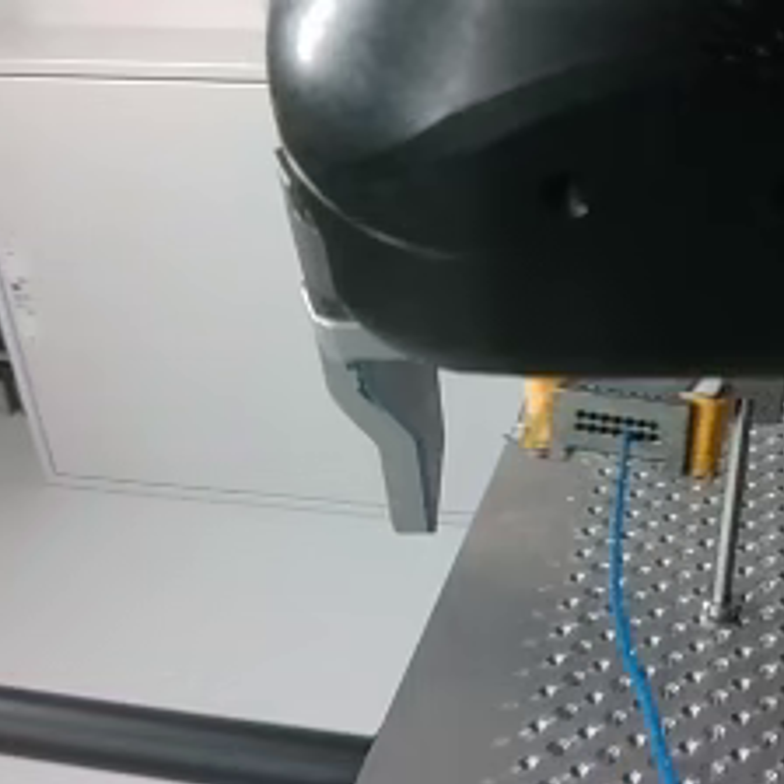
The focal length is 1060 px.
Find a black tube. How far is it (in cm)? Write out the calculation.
Position in the image: (54, 736)
Edges: (71, 763), (81, 698)
Size in the image = √((81 - 71)² + (763 - 698)²) = 66 px
Physical size ≈ 2.8 cm
Depth = focal length · physical size / size in the image = 1060 · 2.8 / 66 = 45.0 cm
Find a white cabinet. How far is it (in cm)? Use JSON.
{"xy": [173, 299], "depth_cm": 164.5}
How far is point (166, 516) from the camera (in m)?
1.811
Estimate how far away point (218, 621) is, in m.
1.572
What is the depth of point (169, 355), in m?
1.703
